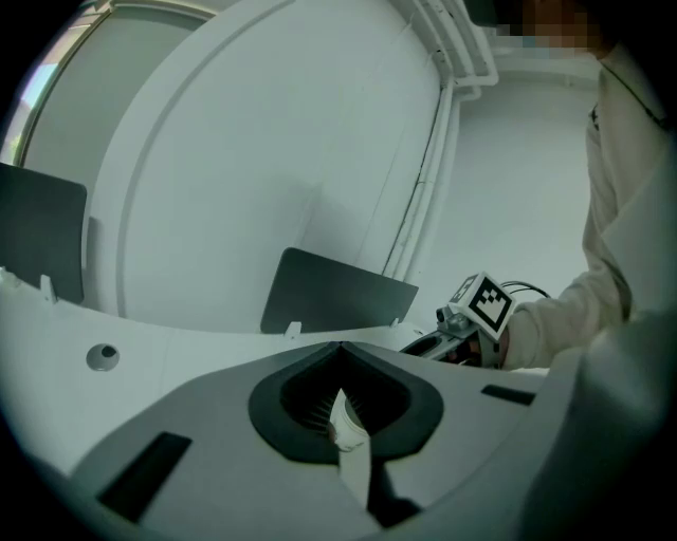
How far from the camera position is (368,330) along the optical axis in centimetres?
68.8

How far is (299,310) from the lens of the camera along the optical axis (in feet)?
1.376

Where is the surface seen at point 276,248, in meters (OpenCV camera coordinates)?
(-0.188, -0.061, 0.445)

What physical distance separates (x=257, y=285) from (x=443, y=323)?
464 mm

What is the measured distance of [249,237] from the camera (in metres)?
0.385

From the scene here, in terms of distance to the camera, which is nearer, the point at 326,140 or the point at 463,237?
the point at 326,140

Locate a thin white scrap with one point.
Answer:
[348,435]

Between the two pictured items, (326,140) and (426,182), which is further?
(426,182)

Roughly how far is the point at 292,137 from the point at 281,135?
1.24 inches

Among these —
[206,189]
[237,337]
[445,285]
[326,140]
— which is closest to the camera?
[206,189]

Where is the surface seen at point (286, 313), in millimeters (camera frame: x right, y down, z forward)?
(-143, 114, 395)

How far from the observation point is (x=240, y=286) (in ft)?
1.332

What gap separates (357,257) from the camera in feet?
2.255

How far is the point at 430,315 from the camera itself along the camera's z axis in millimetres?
953

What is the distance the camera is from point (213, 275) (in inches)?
13.76

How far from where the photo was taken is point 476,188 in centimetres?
84.6

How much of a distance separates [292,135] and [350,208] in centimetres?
31.6

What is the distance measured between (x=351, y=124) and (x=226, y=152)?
0.433m
